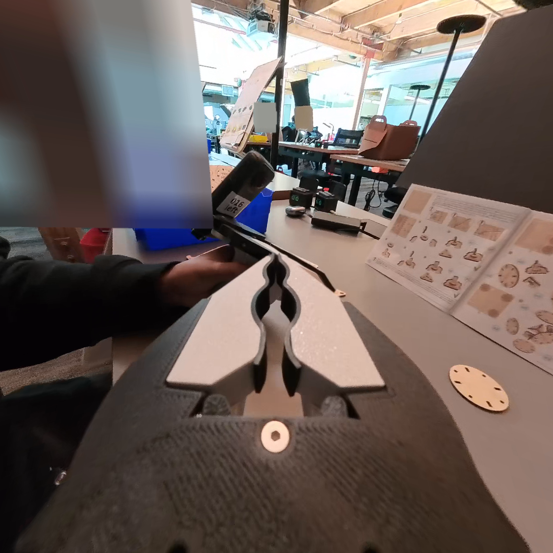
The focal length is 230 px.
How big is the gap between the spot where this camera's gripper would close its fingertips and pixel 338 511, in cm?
12.6

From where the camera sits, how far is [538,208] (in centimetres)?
30.8

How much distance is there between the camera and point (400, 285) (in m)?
0.42

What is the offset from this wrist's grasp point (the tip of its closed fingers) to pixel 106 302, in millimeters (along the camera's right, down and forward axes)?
(-197, 44, 117)

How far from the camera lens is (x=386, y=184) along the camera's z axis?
12.266 ft

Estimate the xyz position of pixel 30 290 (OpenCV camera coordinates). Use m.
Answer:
(-0.286, 0.016, 0.270)

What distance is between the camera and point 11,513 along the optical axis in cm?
18.6

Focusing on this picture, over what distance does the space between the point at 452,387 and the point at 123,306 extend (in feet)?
1.25

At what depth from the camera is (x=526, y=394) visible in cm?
25.1

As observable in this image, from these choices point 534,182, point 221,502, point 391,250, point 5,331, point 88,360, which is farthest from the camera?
point 88,360

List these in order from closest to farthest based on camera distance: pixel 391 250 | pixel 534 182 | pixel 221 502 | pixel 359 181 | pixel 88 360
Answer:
1. pixel 221 502
2. pixel 534 182
3. pixel 391 250
4. pixel 88 360
5. pixel 359 181

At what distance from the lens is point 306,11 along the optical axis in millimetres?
4967

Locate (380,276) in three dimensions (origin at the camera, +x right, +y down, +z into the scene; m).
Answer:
(0.199, 0.000, 0.443)

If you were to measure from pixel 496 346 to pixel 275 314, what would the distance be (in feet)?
0.97

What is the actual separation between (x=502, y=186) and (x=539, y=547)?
1.296ft

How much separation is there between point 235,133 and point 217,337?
1.37 meters

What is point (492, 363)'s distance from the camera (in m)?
0.28

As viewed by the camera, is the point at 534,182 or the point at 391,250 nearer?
the point at 534,182

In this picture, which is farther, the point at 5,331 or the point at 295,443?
the point at 5,331

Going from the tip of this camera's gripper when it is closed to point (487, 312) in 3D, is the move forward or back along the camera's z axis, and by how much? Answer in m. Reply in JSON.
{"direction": "forward", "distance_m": 0.171}

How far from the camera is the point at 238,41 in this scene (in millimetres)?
4919

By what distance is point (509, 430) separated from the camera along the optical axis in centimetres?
21.8

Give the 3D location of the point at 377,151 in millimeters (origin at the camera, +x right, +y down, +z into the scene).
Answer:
(903, -1119, 2075)

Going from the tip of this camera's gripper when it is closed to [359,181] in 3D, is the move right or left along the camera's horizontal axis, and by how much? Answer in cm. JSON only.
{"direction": "right", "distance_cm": 88.6}

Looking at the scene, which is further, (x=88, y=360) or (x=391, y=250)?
(x=88, y=360)

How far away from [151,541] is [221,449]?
0.01 m

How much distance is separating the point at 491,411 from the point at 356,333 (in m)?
0.27
